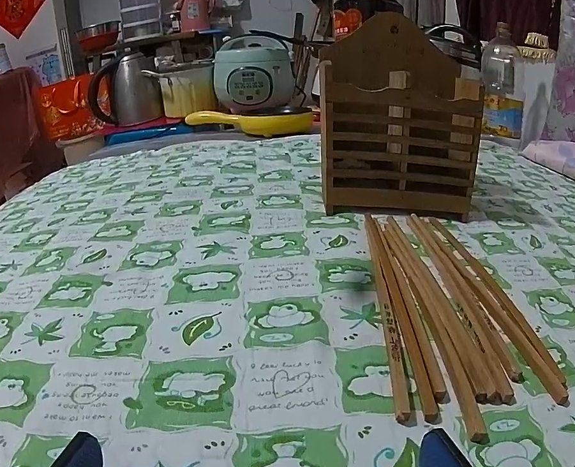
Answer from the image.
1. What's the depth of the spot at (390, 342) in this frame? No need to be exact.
18 cm
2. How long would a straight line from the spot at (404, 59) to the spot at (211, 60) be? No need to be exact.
81 cm
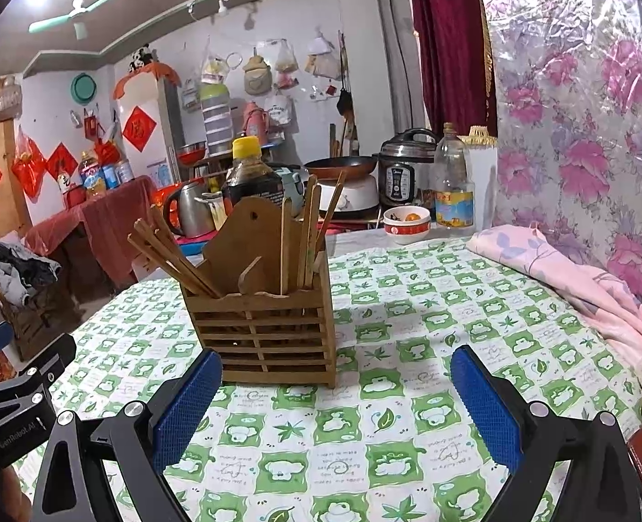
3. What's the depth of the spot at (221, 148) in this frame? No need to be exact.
202 cm
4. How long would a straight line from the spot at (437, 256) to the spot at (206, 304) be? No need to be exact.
46 cm
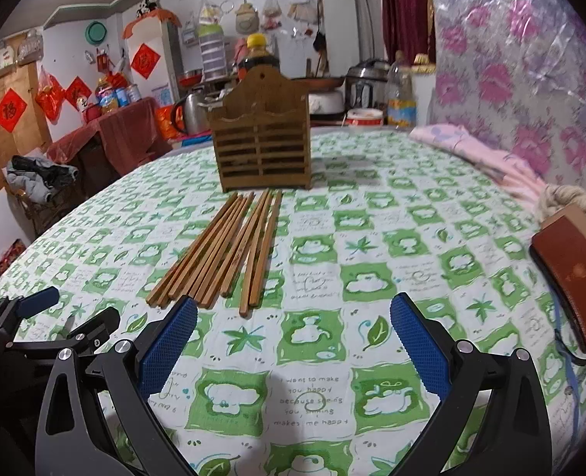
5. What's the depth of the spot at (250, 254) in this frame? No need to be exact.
22 cm
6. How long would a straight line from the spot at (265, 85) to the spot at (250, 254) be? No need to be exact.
27 cm
